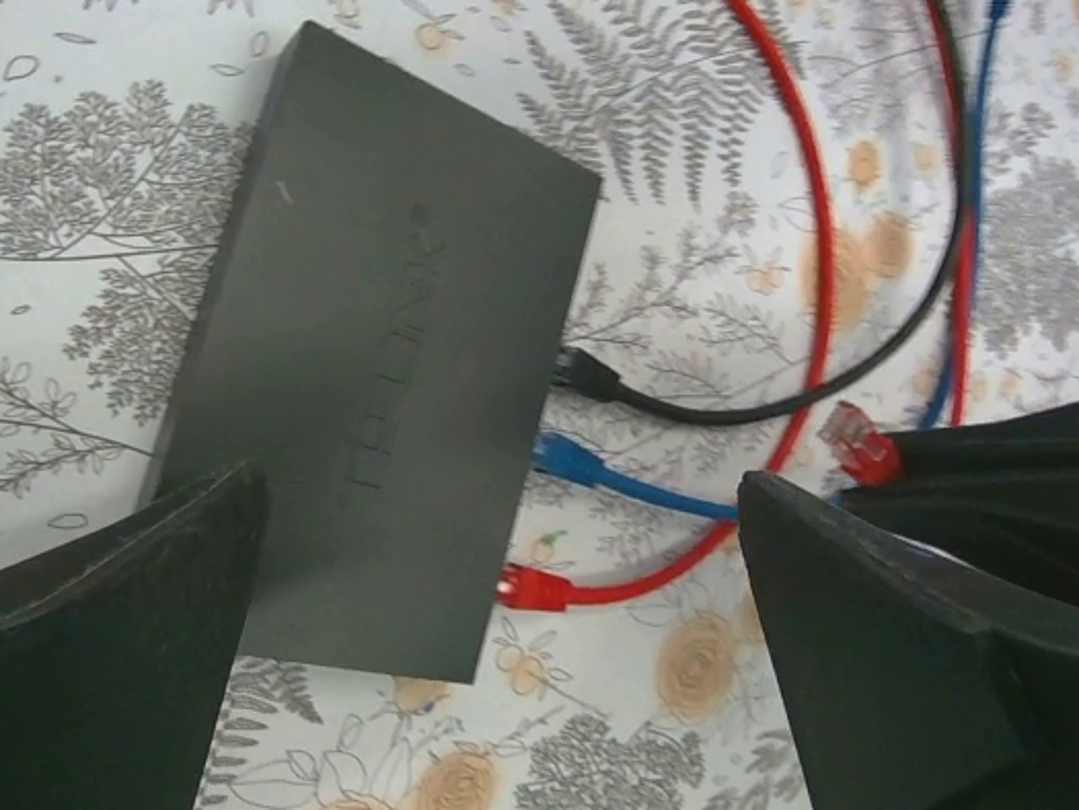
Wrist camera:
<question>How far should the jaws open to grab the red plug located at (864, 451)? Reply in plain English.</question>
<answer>Close to 13 millimetres.</answer>
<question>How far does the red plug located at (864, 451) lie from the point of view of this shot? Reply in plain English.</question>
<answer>About 217 millimetres.</answer>
